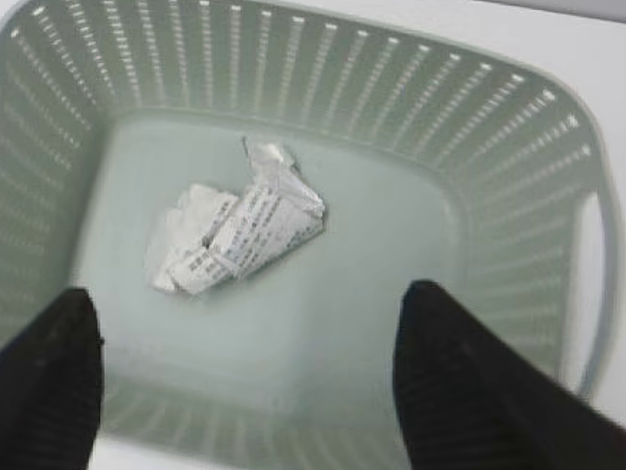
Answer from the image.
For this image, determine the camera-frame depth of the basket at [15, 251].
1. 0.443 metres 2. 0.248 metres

2

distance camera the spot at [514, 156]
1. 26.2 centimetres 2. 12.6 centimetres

1

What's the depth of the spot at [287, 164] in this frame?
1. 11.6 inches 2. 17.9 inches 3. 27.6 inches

1

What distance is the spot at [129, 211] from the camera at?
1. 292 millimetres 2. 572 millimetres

1

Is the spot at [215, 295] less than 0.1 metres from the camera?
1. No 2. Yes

1

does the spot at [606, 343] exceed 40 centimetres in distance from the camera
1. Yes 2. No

2

